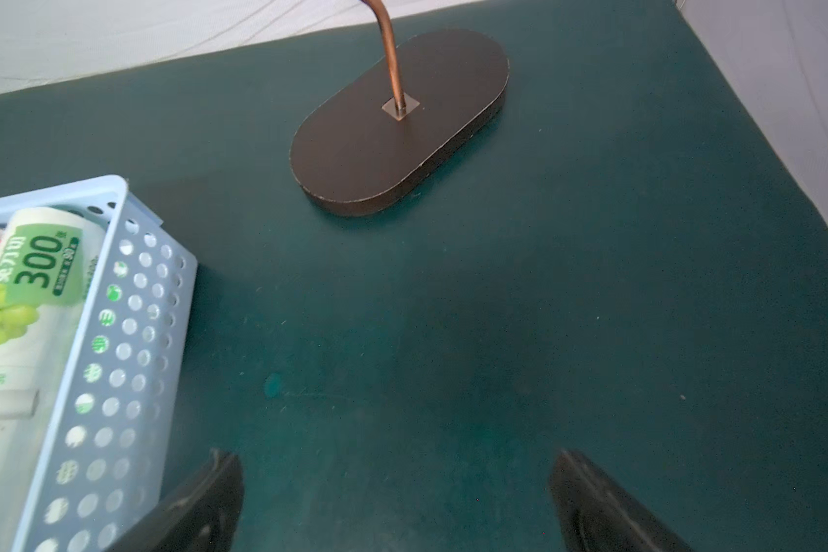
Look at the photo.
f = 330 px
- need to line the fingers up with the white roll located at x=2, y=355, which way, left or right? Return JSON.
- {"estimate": "left"}
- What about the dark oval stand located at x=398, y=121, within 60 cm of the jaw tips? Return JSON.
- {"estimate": true}
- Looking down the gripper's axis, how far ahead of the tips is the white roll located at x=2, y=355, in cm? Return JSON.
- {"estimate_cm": 7.6}
